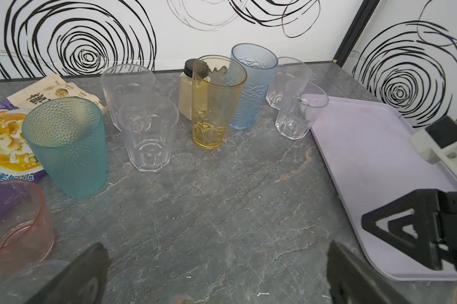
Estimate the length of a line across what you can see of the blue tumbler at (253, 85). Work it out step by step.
Real span ≈ 13.9 cm
Edge pixels: (253, 121), (254, 44)
Span in the image = √((254 - 253)² + (121 - 44)²) = 77 px
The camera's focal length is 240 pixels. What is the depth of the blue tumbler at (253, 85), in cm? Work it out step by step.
Distance = focal length · real span / span in the image = 240 · 13.9 / 77 = 43.3 cm
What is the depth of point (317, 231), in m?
0.35
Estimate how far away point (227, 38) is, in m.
0.63
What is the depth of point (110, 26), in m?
0.52
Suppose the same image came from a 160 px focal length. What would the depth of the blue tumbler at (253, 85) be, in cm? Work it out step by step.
Distance = focal length · real span / span in the image = 160 · 13.9 / 77 = 28.9 cm
